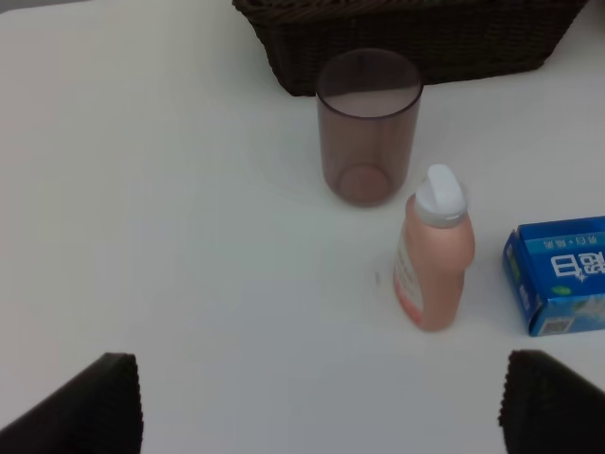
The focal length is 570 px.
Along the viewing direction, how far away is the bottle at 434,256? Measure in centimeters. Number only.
31.8
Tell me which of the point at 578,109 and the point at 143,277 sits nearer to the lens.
point at 143,277
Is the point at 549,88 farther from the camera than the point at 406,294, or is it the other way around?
point at 549,88
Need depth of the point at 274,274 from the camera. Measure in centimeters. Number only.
41.6
